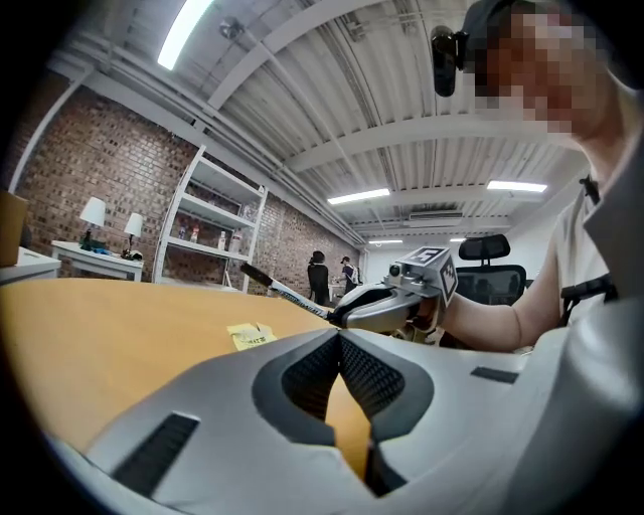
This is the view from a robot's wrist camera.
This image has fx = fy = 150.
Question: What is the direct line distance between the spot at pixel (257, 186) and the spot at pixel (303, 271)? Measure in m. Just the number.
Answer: 1.99

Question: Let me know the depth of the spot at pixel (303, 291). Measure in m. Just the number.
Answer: 3.40

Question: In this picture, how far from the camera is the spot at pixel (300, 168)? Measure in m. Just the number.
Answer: 2.35

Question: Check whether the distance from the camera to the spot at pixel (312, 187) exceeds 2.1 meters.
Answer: yes

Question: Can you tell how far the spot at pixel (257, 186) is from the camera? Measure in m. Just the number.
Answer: 2.34

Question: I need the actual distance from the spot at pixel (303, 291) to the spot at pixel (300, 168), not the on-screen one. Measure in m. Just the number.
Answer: 2.54

